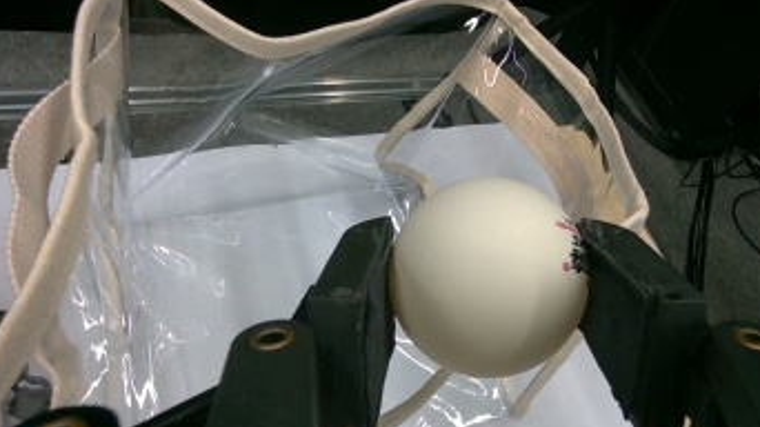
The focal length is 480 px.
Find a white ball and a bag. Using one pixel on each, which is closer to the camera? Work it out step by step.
White ball: pixel (487, 261), depth ≈ 8.5 cm
Bag: pixel (210, 163), depth ≈ 38.3 cm
Comparison: 8.5 < 38.3
Closer: white ball
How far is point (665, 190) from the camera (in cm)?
144.8
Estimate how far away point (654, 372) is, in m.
0.07
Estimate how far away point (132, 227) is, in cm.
34.4
